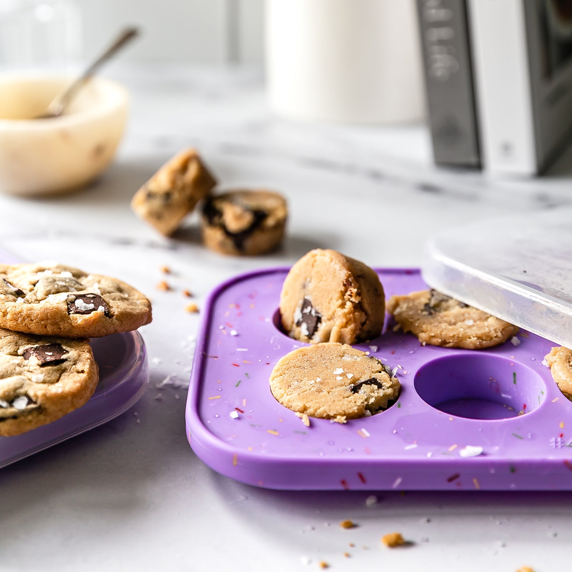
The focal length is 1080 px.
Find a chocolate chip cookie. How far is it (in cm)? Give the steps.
Position in the image: (333, 382)
Opposite edges: (270, 377), (400, 388)
Size in pixels = sqrt((400 - 270)^2 + (388 - 377)^2) = 130 px
True size ≈ 4.1 cm
Distance = focal length * true size / size in pixels = 1080 * 4.1 / 130 = 34.1 cm
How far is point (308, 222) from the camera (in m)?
0.505
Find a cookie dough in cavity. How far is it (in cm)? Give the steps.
Position in the image: (448, 321)
Opposite edges: (387, 305), (515, 334)
Size in pixels = sqrt((515 - 387)^2 + (334 - 305)^2) = 131 px
True size ≈ 4.5 cm
Distance = focal length * true size / size in pixels = 1080 * 4.5 / 131 = 37.1 cm
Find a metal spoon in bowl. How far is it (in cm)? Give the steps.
Position in the image: (87, 74)
Opposite edges: (34, 118), (135, 27)
Size in pixels = sqrt((135 - 34)^2 + (118 - 27)^2) = 136 px
True size ≈ 6.6 cm
Distance = focal length * true size / size in pixels = 1080 * 6.6 / 136 = 52.4 cm
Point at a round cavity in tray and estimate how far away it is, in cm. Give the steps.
Position in the image: (480, 386)
Opposite edges: (413, 380), (545, 391)
Size in pixels = sqrt((545 - 413)^2 + (391 - 380)^2) = 132 px
True size ≈ 4.4 cm
Distance = focal length * true size / size in pixels = 1080 * 4.4 / 132 = 36.0 cm
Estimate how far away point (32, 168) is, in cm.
49.7
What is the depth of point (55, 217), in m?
0.501
